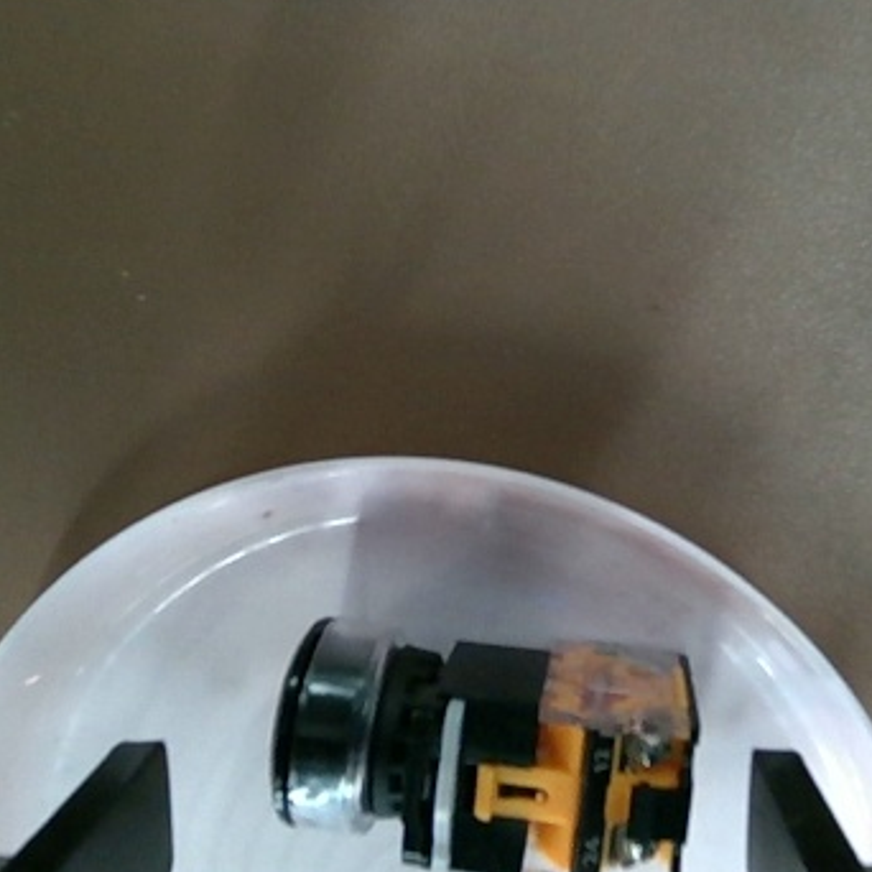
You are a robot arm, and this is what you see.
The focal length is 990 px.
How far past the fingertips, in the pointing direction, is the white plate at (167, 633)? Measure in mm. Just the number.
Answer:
22
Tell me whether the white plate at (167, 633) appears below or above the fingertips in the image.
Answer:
above
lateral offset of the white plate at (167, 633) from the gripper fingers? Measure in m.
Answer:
0.06 to the left
